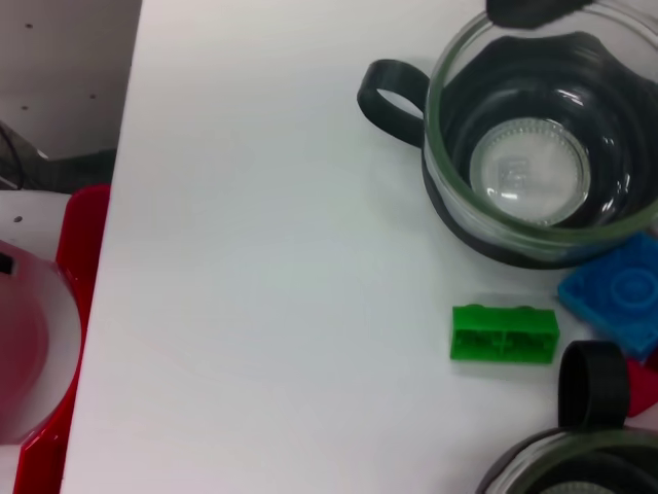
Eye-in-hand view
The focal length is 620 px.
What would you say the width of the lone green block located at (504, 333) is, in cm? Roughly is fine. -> ~2 cm.
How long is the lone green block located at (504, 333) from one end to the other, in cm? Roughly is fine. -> ~3 cm.
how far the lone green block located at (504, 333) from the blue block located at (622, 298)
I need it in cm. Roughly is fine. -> ~4 cm.
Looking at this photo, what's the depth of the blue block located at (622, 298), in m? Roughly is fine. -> ~0.20 m.
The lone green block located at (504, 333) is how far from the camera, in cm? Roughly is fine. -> ~20 cm.
